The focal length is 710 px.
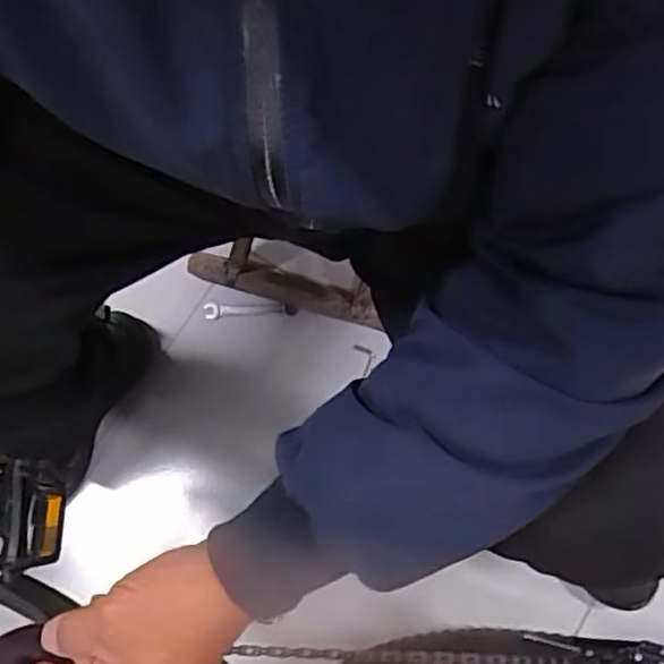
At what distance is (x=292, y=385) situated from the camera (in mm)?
905

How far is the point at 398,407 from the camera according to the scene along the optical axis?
34.1cm

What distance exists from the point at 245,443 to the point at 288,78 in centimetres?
65.6

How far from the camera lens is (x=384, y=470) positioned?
0.329m

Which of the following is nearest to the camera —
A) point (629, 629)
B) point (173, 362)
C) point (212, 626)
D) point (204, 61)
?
point (204, 61)

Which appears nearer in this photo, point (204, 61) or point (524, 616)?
point (204, 61)

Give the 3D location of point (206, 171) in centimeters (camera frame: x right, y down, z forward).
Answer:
(-5.5, -7.1, 31.4)

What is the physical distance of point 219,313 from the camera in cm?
92.4

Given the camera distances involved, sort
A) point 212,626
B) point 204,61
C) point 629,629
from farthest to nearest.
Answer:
point 629,629 → point 212,626 → point 204,61

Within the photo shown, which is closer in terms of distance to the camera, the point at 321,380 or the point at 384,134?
the point at 384,134

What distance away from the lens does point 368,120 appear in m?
0.287

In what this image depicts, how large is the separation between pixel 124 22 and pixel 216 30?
3.5cm

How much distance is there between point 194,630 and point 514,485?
175 millimetres

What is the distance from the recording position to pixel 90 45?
0.891ft

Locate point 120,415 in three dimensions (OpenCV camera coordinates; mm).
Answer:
(-263, 104, 884)

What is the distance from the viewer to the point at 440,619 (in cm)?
79.3

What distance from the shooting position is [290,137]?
29.9 cm

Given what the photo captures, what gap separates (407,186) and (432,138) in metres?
0.025

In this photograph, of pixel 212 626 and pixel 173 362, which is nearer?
pixel 212 626

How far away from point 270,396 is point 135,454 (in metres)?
0.181

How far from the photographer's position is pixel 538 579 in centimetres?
78.3

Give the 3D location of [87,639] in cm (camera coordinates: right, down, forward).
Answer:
(-13.0, 16.3, 37.6)

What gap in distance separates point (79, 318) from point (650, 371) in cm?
45.1
